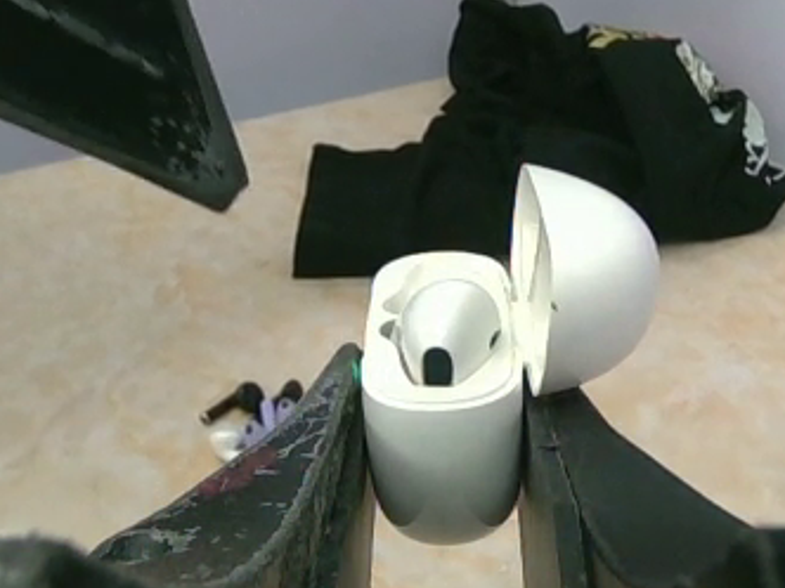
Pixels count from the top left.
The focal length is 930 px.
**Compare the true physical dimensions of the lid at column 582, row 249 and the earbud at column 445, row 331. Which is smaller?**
the earbud

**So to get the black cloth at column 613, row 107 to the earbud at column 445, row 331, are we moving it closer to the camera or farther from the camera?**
closer

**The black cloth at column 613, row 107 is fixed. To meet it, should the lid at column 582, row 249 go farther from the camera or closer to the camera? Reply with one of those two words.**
farther

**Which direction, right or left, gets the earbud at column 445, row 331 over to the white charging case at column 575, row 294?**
right

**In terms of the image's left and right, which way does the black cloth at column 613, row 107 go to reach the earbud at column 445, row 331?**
left

